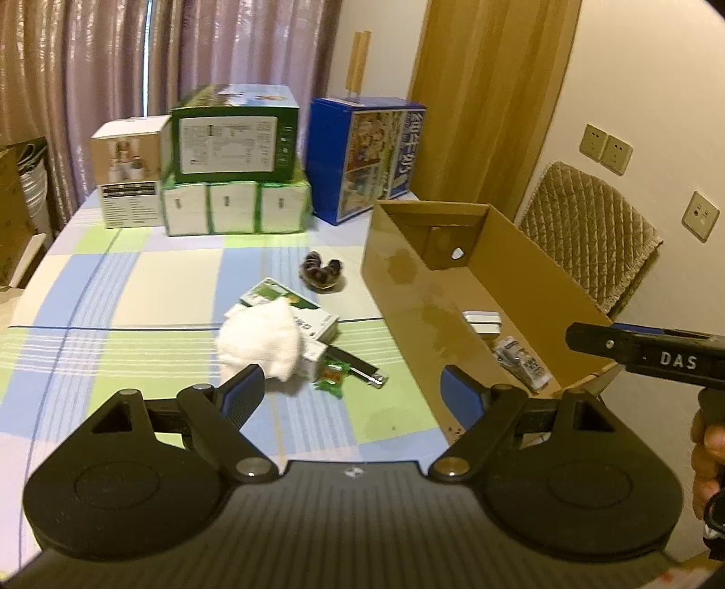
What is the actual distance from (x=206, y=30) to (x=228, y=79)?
0.262 meters

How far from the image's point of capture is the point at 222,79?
3.836 feet

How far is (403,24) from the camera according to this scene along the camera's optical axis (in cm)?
66.5

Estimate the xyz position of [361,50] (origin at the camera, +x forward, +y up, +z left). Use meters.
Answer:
(0.899, 0.765, -0.024)

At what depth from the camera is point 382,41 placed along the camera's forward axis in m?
0.792

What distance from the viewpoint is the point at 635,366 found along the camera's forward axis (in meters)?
0.139

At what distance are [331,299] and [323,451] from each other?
0.228 m

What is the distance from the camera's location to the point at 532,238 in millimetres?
913

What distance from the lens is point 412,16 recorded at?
62.2 cm

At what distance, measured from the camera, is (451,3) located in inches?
21.88

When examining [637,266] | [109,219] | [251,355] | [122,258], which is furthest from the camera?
[637,266]

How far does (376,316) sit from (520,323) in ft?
0.758

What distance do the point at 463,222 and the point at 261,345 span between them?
14.64 inches

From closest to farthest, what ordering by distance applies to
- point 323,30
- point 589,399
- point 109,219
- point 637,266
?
point 589,399 → point 109,219 → point 637,266 → point 323,30

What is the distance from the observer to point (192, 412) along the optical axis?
0.080 m

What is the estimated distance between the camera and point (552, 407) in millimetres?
84

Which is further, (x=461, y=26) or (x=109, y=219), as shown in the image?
(x=461, y=26)

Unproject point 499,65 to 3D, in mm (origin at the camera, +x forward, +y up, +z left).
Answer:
(688, 583, -380)

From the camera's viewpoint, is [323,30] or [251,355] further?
[323,30]

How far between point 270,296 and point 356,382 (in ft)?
0.493

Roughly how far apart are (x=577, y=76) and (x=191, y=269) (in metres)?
1.118

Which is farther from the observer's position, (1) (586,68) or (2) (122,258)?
(1) (586,68)

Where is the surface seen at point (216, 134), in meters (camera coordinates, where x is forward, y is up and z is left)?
(0.449, 0.234, 0.210)
